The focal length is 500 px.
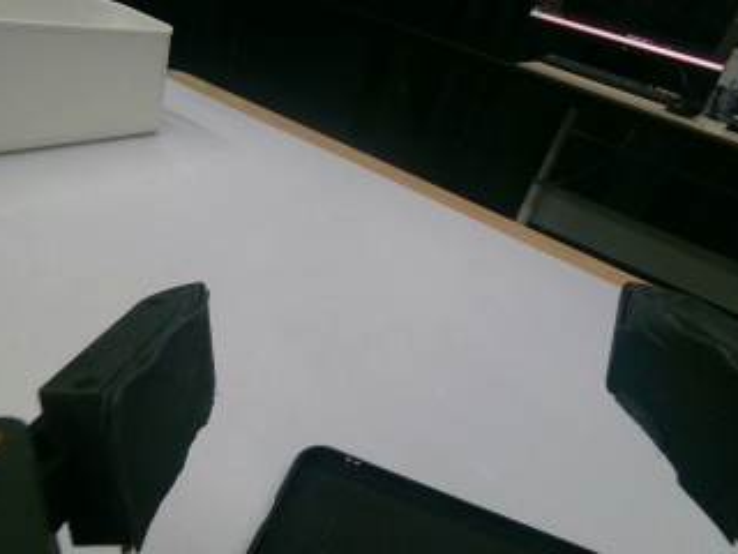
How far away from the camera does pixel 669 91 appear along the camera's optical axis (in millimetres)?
1433

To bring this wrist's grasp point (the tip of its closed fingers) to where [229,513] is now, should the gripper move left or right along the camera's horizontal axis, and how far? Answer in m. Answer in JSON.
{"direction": "left", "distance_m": 0.062}

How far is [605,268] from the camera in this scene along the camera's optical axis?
540mm

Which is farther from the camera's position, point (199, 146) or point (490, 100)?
point (490, 100)

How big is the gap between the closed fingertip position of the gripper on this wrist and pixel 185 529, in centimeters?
13.4

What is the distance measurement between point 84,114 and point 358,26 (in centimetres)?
102.2

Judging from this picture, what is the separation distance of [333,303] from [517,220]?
1554 mm

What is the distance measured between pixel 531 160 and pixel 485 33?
450 millimetres

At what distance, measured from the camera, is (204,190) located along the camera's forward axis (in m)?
0.408

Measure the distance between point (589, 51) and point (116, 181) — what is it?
5.038 ft

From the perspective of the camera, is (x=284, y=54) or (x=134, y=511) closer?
(x=134, y=511)

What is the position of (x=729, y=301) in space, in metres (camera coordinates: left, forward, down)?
(-1.133, 1.569, 0.076)

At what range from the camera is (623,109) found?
105.2cm

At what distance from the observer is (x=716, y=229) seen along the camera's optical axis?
5.261 feet

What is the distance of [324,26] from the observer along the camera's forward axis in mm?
1517

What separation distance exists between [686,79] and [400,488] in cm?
160.5

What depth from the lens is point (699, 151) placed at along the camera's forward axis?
100.7 cm

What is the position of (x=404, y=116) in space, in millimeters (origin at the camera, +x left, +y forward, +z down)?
(-122, 1703, -544)

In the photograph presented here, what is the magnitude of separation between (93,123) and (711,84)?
156.7 centimetres

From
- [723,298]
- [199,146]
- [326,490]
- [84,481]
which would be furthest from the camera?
[723,298]

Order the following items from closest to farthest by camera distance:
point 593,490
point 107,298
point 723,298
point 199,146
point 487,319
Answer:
point 593,490, point 107,298, point 487,319, point 199,146, point 723,298

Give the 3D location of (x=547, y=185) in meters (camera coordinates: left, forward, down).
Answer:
(-0.620, 1.740, -0.316)

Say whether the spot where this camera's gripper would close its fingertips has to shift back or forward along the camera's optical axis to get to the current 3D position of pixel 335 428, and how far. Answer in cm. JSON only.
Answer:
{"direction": "forward", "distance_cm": 12.8}

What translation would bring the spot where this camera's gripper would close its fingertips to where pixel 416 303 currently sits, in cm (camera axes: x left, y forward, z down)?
(-2.5, 23.8, 1.2)

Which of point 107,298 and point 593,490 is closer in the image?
point 593,490

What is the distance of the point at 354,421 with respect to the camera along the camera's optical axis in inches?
9.72

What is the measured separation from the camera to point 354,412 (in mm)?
252
